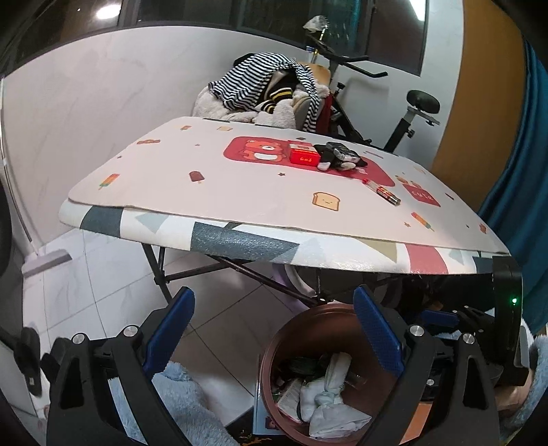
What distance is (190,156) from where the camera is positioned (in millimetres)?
368

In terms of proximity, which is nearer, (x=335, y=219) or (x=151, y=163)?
(x=335, y=219)

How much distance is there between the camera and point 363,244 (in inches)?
9.42

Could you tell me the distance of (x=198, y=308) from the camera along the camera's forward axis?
64.6 centimetres

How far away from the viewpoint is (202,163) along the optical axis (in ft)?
1.137

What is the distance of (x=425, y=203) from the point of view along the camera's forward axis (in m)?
0.366

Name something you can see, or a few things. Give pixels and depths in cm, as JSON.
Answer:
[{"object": "slim red foil wrapper", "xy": [385, 193], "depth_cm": 34.0}, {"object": "desk", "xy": [239, 191], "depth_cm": 28.8}]

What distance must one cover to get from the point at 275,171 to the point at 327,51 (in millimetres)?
1067

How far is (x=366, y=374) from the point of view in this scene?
0.343m

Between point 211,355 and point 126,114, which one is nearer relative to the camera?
point 211,355

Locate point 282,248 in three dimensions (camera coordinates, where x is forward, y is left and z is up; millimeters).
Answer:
(223, -10, -21)

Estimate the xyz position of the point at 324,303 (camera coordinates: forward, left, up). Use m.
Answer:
(0.437, -0.115, -0.165)

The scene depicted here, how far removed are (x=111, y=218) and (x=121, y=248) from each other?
732 mm

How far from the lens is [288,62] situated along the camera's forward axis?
0.766m

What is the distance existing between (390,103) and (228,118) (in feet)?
3.507

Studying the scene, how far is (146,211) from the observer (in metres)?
0.231

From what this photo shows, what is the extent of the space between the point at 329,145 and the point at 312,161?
0.058 meters

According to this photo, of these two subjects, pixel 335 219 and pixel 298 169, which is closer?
pixel 335 219
